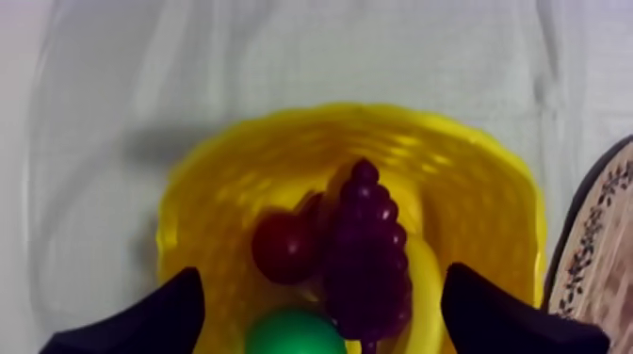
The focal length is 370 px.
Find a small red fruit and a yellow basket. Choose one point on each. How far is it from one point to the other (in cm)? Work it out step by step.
Small red fruit: pixel (283, 247), depth: about 21.6 cm
Yellow basket: pixel (471, 179), depth: about 19.4 cm
Offset across the image: about 11.5 cm
Depth offset = 21.6 - 19.4 = 2.2 cm
Total distance = sqrt(offset across the image^2 + depth offset^2) = sqrt(11.5^2 + 2.2^2) = 11.7 cm
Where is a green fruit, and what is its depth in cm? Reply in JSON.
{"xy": [294, 335], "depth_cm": 20.4}
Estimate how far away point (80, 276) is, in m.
0.294
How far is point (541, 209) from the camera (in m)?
0.152
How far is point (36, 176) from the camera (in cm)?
30.5
